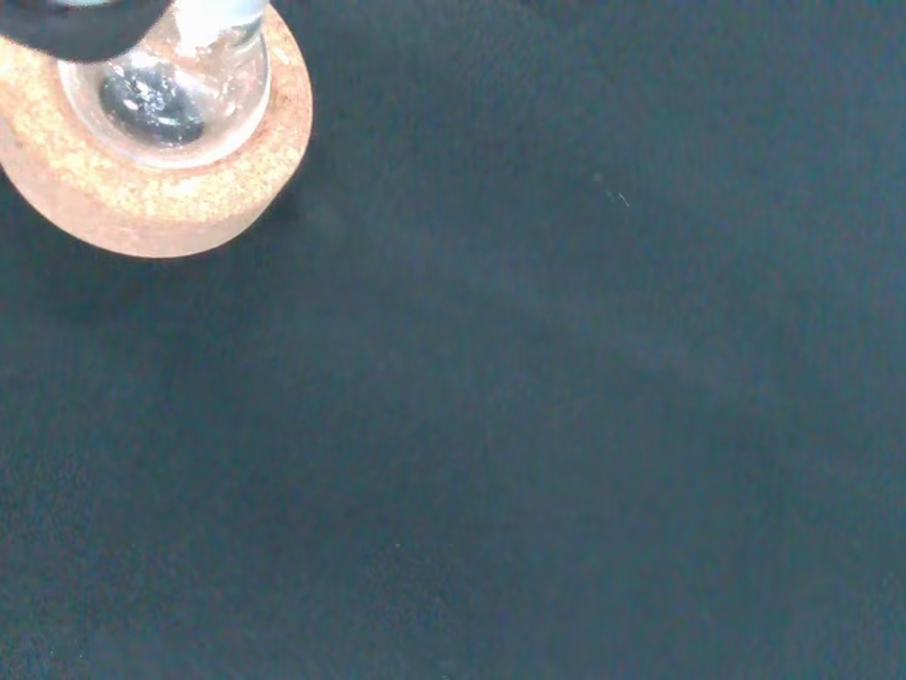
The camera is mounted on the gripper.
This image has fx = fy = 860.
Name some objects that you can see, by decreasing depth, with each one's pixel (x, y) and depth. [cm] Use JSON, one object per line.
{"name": "clear glass flask", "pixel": [196, 88], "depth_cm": 21.0}
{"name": "round cork ring", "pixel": [99, 197], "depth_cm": 20.6}

